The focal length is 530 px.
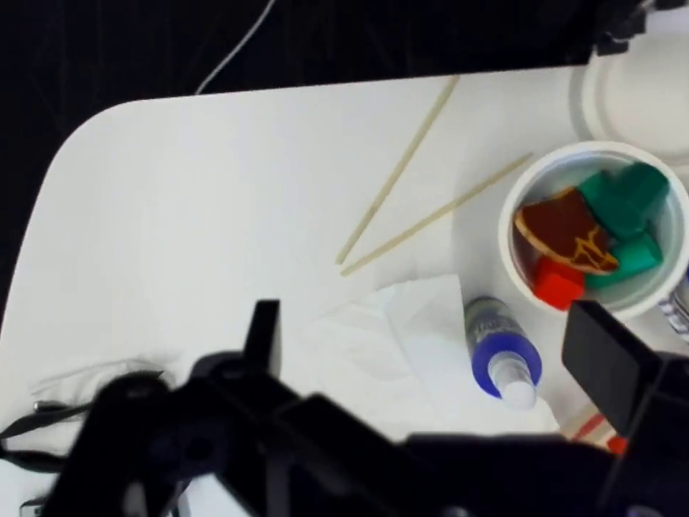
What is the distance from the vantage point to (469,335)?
0.486 m

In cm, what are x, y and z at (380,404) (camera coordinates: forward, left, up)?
(57.5, -3.9, -15.9)

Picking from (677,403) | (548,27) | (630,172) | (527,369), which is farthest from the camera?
(548,27)

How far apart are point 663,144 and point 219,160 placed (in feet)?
1.426

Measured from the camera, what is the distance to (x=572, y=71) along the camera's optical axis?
0.505 m

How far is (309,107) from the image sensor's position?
54.6 cm

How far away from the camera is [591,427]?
52.4cm

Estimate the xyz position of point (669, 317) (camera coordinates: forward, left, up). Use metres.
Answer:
(0.495, -0.297, -0.054)

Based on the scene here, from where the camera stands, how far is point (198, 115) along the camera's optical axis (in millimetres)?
565

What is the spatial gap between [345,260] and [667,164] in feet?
1.030

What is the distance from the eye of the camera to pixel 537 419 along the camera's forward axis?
553 mm

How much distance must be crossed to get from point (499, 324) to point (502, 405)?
0.471 ft

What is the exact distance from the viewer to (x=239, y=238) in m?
0.577

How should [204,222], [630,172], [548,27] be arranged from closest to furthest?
[630,172] < [548,27] < [204,222]

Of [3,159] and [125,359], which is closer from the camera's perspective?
[125,359]

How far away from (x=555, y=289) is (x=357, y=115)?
0.254 metres

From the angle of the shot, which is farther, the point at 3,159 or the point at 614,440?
the point at 3,159

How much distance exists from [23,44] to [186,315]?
26.93 inches

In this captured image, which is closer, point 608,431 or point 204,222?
point 608,431

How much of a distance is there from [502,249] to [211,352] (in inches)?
13.30

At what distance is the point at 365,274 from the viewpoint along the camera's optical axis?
22.06 inches

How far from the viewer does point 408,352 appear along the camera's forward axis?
563 mm

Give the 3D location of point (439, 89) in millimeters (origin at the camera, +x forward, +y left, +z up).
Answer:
(525, -93, 167)
